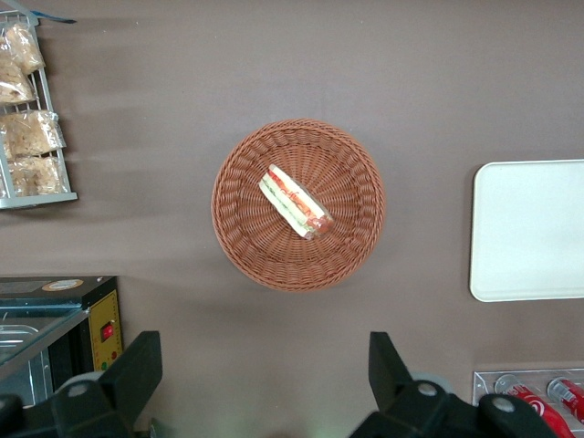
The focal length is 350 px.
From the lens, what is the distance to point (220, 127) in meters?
0.600

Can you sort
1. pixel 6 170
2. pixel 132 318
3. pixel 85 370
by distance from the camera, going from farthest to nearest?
pixel 132 318 > pixel 85 370 > pixel 6 170

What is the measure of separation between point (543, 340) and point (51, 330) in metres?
0.828

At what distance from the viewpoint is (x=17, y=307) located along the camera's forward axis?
20.26 inches

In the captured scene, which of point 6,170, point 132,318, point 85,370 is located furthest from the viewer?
point 132,318

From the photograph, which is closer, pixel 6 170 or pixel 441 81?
pixel 6 170

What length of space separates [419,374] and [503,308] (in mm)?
213

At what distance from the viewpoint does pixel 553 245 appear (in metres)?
0.638

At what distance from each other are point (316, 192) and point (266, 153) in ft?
0.347

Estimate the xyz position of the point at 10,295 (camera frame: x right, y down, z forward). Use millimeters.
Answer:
(-431, 108, 534)

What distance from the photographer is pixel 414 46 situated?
0.585m

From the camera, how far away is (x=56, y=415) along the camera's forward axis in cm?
8.8

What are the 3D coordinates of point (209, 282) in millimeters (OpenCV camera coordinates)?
(-154, 106, 641)

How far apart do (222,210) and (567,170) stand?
59.9cm

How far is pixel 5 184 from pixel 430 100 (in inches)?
25.58

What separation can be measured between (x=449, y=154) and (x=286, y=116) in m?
0.291

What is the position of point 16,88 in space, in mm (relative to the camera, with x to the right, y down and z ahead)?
(-415, -203, 527)

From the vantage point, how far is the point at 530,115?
0.604m

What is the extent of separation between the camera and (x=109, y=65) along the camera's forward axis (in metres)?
0.578

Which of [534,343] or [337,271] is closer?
[337,271]

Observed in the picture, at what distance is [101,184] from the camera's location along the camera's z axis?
60.9 cm

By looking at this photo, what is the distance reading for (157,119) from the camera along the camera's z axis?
1.948ft

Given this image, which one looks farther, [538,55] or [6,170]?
[538,55]
